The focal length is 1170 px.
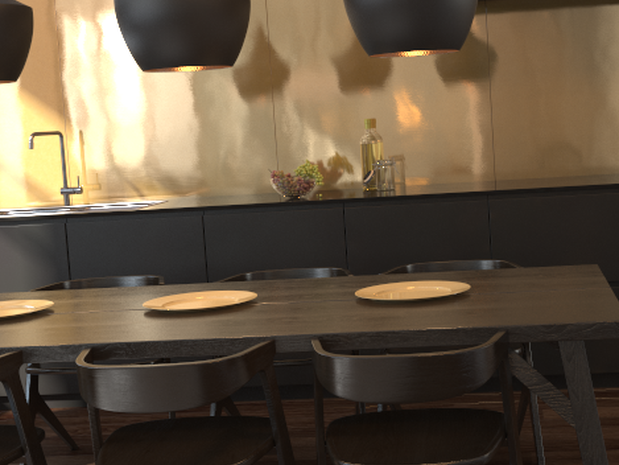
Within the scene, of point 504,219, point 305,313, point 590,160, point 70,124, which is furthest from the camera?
point 70,124

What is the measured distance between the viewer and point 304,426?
4.77 m

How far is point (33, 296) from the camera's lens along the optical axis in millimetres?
4177

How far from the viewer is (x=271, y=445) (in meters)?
3.07

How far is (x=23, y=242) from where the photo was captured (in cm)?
535

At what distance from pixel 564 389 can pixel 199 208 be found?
178cm

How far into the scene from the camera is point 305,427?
4747 mm

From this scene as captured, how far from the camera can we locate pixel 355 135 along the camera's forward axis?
575cm

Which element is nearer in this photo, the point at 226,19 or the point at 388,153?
the point at 226,19

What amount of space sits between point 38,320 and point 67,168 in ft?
8.20

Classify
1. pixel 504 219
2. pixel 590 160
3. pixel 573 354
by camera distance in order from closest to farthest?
pixel 573 354
pixel 504 219
pixel 590 160

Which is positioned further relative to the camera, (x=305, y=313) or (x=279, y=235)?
(x=279, y=235)

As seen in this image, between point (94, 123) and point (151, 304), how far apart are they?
97.5 inches

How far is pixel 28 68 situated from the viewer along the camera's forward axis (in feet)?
19.7

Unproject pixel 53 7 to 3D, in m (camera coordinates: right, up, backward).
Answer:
(-1.28, 1.13, -5.94)

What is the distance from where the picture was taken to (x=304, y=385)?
523 centimetres

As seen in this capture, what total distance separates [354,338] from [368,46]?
916mm

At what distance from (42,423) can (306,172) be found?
62.6 inches

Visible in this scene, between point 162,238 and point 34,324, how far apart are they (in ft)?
5.64

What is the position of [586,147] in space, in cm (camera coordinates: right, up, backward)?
(134, 41, -556)

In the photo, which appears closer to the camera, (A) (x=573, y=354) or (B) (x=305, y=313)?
(A) (x=573, y=354)

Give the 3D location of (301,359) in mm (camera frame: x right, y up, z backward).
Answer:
(-26, -440, -4046)

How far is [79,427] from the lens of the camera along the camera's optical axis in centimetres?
505
